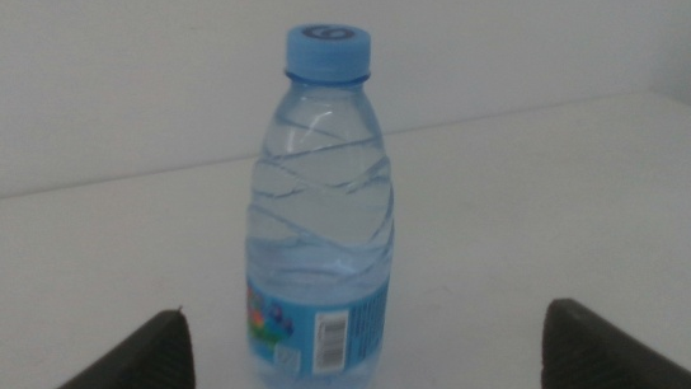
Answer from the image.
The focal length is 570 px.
Input: How far into the scene is the blue cap seen at [327, 47], counting from the camera? Roughly is fine.
Output: 200 millimeters
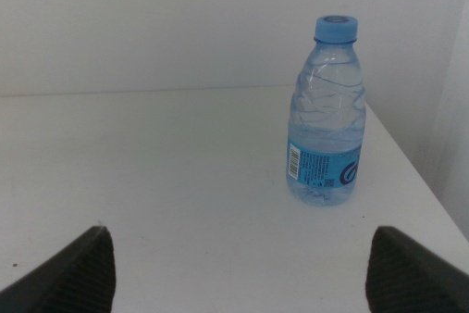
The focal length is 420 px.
Input: How far into the scene is the blue cap seen at [335, 26], counting from the camera? Roughly is fine.
Output: 309 millimeters
